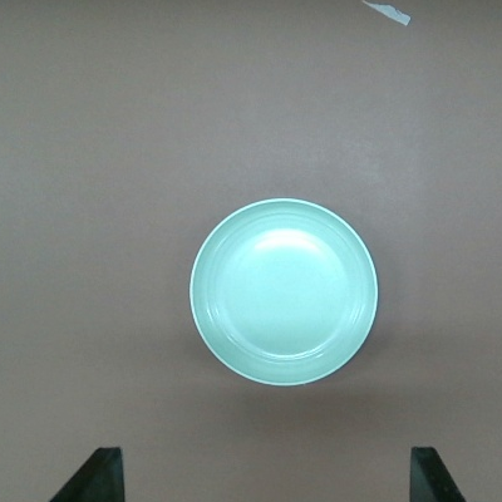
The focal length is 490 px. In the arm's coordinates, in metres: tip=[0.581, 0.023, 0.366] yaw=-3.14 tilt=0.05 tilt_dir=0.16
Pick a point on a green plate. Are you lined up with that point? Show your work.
Green plate: pixel (284, 291)
Going straight down, the gripper lands at: (307, 298)
Offset right in the image ≈ -0.025 m
Offset up in the image ≈ 0.008 m
Image right, in the arm's axes = (cos(yaw), sin(yaw)) = (cos(-3.14), sin(-3.14)) = (-1.000, -0.002)
Image up, in the arm's axes = (-sin(yaw), cos(yaw)) = (0.002, -1.000)
Move = offset right × image right + offset up × image up = -0.025 × (-1.000, -0.002) + 0.008 × (0.002, -1.000) = (0.025, -0.008) m
Goal = tip + move = (0.581, 0.023) + (0.025, -0.008) = (0.606, 0.015) m
Length of the move = √(0.025² + (-0.008)²) = 0.026 m
Lined up (within 0.02 m)? 0.026 ≥ 0.02, so no
